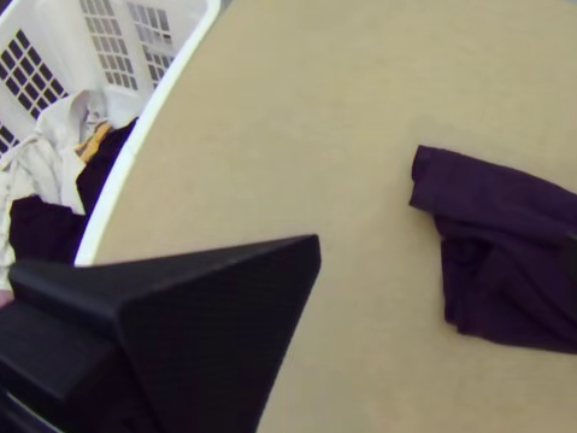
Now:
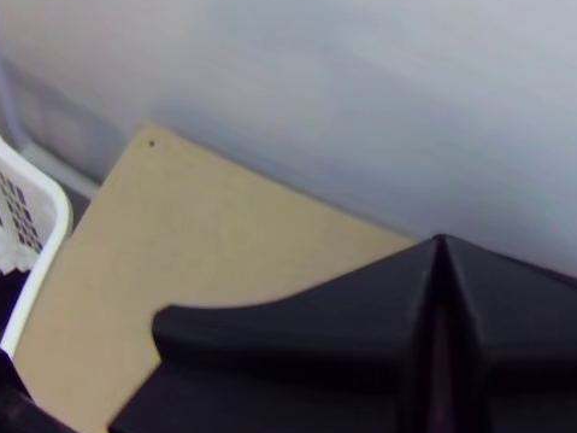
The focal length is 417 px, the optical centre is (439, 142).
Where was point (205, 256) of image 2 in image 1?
[362, 3]
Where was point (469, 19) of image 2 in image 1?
out of view
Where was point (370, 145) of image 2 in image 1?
out of view
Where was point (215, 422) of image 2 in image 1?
on the gripper
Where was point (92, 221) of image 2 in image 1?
out of view
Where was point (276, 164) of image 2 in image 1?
out of view
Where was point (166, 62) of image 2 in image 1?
out of view
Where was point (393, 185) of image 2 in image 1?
out of view
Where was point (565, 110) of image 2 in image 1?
out of view
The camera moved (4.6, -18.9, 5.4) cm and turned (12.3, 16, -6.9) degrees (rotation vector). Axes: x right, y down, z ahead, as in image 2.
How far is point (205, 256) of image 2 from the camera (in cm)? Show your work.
Match in image 1: (362, 3)
Lens distortion: too large to triangulate
Estimated depth ≈ 36.0 cm
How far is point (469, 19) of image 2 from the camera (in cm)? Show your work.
Match in image 1: out of view, so can't triangulate
Estimated depth ≈ 36.1 cm
